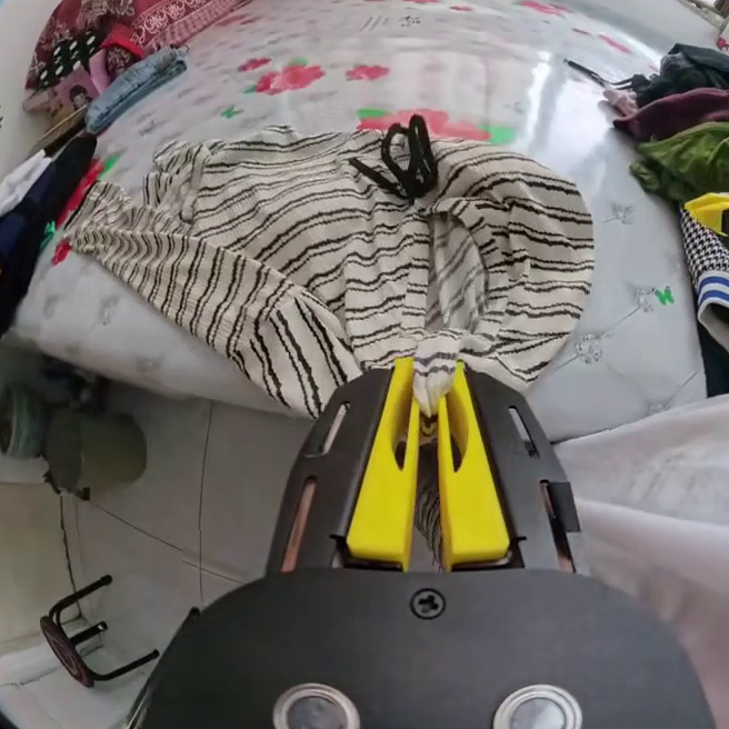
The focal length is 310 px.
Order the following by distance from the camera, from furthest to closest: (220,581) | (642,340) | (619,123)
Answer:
(220,581), (619,123), (642,340)

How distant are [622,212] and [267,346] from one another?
459 mm

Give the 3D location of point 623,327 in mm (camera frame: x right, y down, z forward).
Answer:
(268, -40, 249)

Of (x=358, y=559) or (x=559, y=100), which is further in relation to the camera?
(x=559, y=100)

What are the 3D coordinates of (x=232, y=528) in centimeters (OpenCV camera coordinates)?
(-49.6, 57.4, 100.3)

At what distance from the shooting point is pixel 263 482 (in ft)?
3.367

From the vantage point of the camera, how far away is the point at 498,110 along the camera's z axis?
360 millimetres

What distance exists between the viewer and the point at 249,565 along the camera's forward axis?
964mm

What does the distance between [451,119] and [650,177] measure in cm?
32.2

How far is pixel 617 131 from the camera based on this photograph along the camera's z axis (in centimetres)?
33.5

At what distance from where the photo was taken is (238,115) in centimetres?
42.6

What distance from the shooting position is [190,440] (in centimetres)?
110.4

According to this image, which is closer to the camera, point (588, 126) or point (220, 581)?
point (588, 126)

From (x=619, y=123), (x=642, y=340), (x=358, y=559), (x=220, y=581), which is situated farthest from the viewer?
(x=220, y=581)

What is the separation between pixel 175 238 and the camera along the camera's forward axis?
0.320 meters

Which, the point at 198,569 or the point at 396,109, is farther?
the point at 198,569

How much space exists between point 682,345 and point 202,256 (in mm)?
553

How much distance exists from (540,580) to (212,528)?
1.270m

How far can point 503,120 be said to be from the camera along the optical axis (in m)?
0.351

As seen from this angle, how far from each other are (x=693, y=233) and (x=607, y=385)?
28.1 cm

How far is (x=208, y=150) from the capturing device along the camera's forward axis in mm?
342

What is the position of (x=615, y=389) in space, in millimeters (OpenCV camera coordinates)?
(240, 26, 237)

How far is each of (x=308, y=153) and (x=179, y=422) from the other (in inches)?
44.75
